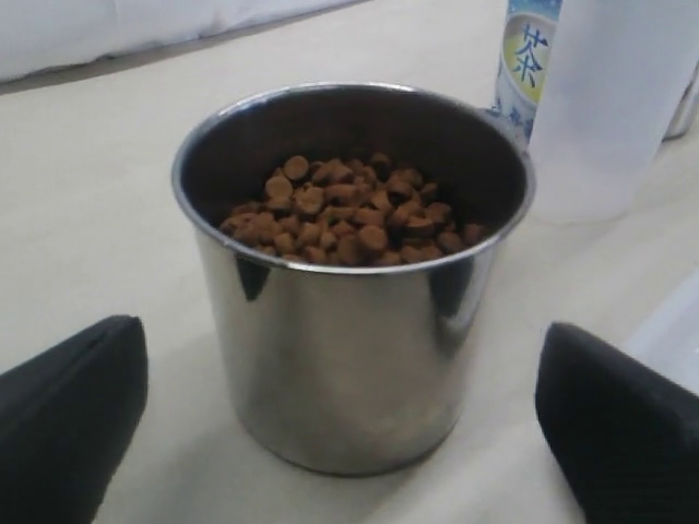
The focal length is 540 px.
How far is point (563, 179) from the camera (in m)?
0.219
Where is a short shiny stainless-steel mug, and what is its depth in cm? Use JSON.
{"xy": [345, 357], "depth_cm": 11.4}
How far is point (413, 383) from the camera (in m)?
0.125
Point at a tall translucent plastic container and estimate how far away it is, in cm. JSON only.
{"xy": [623, 59], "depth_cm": 18.8}
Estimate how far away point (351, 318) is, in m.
0.106
